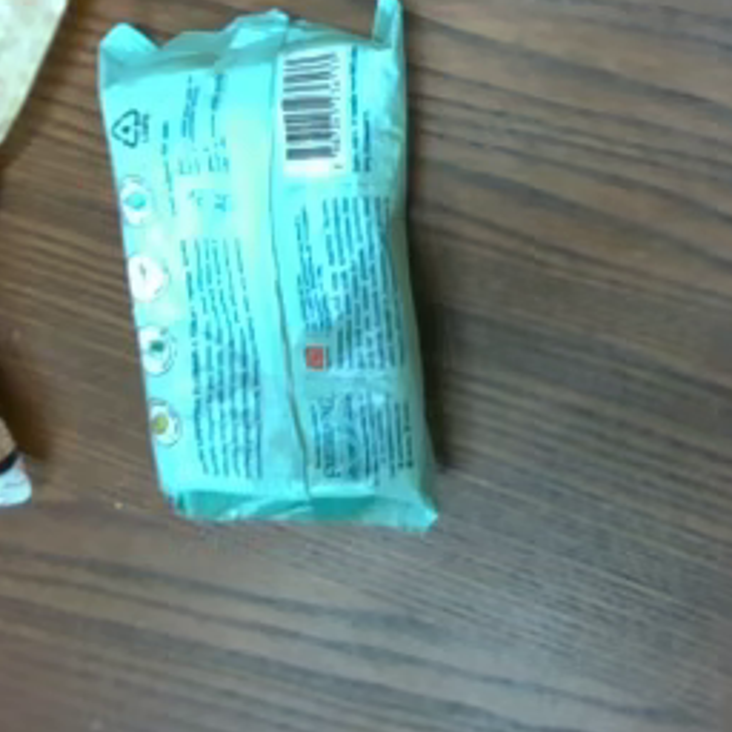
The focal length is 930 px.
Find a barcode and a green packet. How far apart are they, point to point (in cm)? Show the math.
Barcode: pixel (310, 70), depth ≈ 20.9 cm
Green packet: pixel (253, 110), depth ≈ 21.3 cm
Offset in the image plane ≈ 1.6 cm
Depth offset = 21.3 - 20.9 = 0.4 cm
Distance = √(offset in the image plane² + depth offset²) = √(1.6² + 0.4²) = 1.6 cm
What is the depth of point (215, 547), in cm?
27.5
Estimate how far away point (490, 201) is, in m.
0.23
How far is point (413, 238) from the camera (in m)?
0.23
